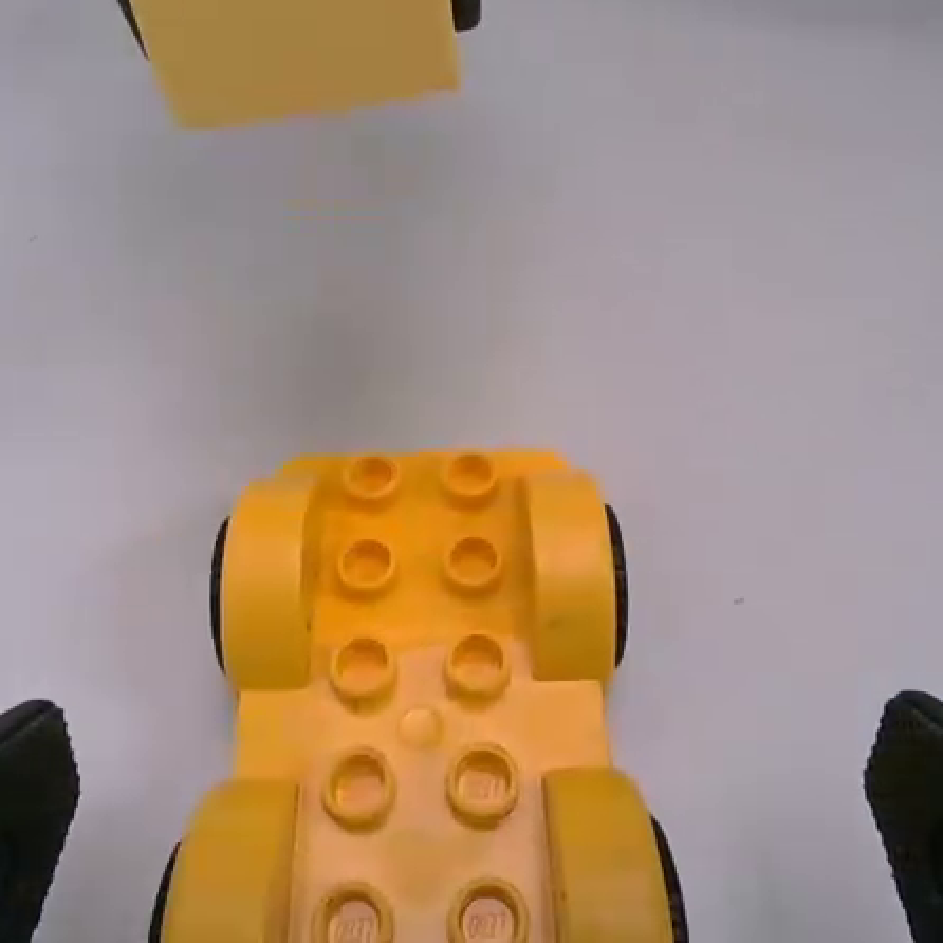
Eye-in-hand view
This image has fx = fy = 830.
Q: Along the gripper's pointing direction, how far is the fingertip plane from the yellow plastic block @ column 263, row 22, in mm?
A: 24 millimetres
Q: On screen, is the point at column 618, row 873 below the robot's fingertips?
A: yes
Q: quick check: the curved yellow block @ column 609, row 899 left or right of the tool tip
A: right
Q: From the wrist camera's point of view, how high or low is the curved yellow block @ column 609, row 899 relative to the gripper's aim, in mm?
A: 13 millimetres down
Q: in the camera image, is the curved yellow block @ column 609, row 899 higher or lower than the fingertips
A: lower
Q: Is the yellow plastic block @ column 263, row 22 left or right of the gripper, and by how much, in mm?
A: 22 millimetres left
